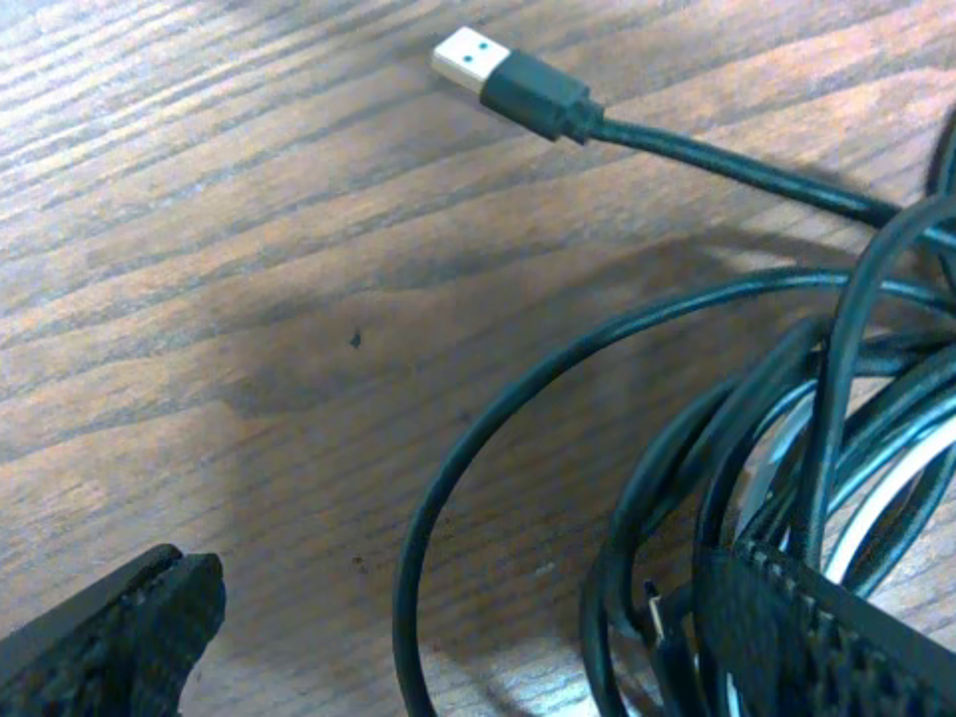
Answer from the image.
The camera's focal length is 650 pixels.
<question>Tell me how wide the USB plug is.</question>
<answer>1.5cm</answer>
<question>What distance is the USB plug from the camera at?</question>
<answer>14.5cm</answer>
